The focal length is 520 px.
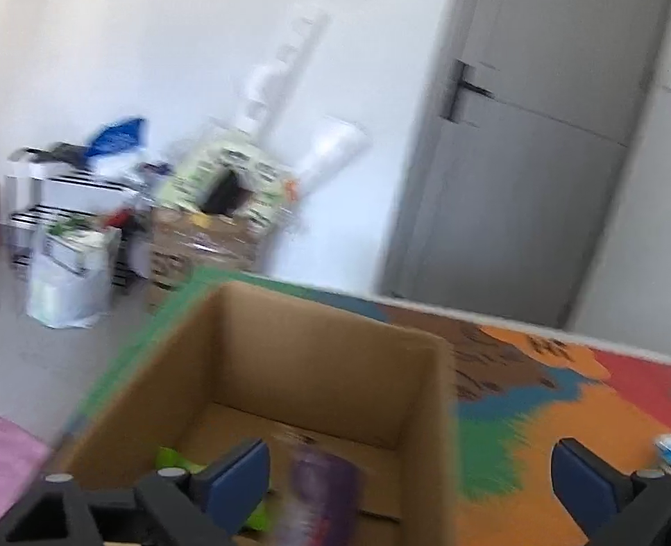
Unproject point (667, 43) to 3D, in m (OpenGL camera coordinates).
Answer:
(1.263, 0.960, -1.596)

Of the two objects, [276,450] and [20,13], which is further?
[20,13]

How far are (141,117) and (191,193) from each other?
52.4 cm

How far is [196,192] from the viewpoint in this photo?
166.2cm

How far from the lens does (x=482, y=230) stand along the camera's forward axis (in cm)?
198.0

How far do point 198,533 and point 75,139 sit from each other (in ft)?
7.419

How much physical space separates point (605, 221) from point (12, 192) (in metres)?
2.485

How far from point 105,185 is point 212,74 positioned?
0.573 metres

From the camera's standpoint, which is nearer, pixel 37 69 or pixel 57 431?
pixel 57 431

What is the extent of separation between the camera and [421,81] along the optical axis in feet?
5.900

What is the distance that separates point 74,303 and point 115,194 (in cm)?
46.2

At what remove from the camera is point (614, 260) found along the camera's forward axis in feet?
5.906

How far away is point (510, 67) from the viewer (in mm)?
1748

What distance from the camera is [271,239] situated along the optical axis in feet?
6.728

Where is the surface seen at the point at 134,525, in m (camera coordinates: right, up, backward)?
(-0.041, -0.047, -0.087)

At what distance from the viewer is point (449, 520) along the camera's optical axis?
0.184 m

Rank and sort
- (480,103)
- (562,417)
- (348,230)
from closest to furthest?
(562,417), (480,103), (348,230)

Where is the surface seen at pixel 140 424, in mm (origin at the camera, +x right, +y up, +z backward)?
(-98, -71, -234)

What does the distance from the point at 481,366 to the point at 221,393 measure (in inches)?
10.78

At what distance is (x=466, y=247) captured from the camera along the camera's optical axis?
2013 mm

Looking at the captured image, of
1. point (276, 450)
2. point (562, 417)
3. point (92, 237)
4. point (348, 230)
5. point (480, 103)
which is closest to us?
point (276, 450)

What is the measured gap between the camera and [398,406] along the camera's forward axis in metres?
0.333

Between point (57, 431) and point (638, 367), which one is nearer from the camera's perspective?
point (638, 367)
